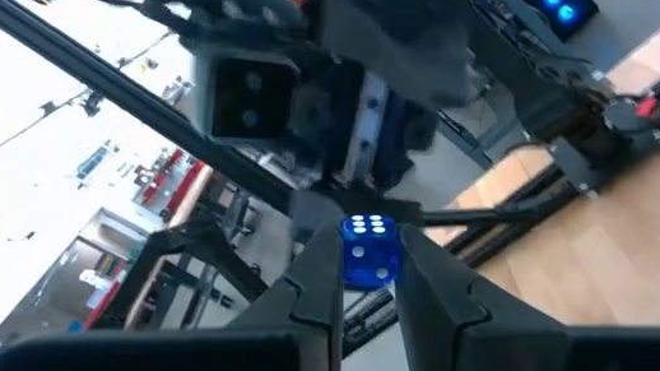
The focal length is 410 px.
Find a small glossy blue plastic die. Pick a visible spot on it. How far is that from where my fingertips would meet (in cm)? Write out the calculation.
Where the fingertips would meet: pixel (371, 243), depth ≈ 10.9 cm
Small glossy blue plastic die: pixel (368, 251), depth ≈ 9.6 cm
Ahead = object depth - fingertip depth = 9.6 - 10.9 = -1.3 cm
Right of the fingertips ≈ -0.2 cm
Down from the fingertips ≈ 0.0 cm
Straight-line distance = √(ahead² + right² + down²) = √((-1.3)² + (-0.2)² + 0.0²) = 1.3 cm
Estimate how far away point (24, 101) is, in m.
3.56
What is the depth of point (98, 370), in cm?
3.5
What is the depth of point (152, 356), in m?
0.04
